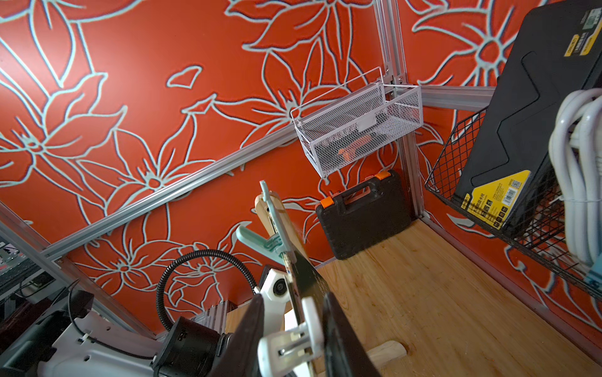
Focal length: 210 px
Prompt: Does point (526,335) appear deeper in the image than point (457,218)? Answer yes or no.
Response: No

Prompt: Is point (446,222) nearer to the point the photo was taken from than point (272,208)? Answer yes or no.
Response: No

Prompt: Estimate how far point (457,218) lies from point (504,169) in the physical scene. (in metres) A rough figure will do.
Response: I'd say 0.37 m.

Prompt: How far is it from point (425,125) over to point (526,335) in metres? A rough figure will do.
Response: About 0.44 m apart.

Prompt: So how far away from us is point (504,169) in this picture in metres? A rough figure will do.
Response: I'd estimate 0.27 m.

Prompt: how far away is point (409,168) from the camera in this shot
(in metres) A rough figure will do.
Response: It's 0.65 m away.

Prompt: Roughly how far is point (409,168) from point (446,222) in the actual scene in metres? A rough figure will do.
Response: Approximately 0.18 m.

